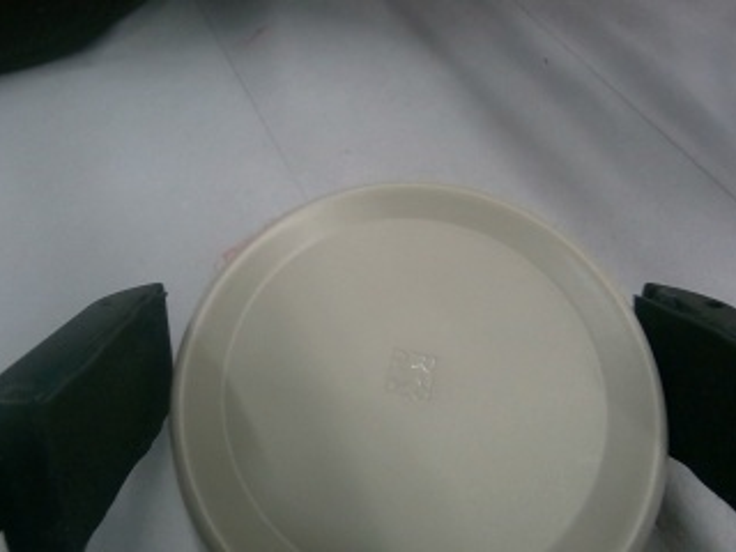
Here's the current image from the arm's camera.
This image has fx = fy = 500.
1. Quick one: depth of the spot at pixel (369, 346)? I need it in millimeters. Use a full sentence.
The distance from the camera to the spot at pixel (369, 346) is 87 millimeters.
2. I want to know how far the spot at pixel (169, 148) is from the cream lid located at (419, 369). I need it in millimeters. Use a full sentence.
The vector from the spot at pixel (169, 148) to the cream lid located at (419, 369) has a length of 96 millimeters.
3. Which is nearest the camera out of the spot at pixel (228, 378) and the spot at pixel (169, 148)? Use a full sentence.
Comparing the spot at pixel (228, 378) with the spot at pixel (169, 148), the nearer to the camera is the spot at pixel (228, 378).
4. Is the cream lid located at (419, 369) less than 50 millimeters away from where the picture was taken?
no
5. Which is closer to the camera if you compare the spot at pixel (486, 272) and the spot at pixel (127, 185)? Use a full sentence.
For the spot at pixel (486, 272) versus the spot at pixel (127, 185), closer to the camera is the spot at pixel (486, 272).
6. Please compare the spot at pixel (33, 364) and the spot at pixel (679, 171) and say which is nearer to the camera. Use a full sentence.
The spot at pixel (33, 364) and the spot at pixel (679, 171) differ in depth, and the closer of them is the spot at pixel (33, 364).
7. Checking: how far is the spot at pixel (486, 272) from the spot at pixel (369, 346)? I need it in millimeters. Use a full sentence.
The distance of the spot at pixel (486, 272) from the spot at pixel (369, 346) is about 26 millimeters.
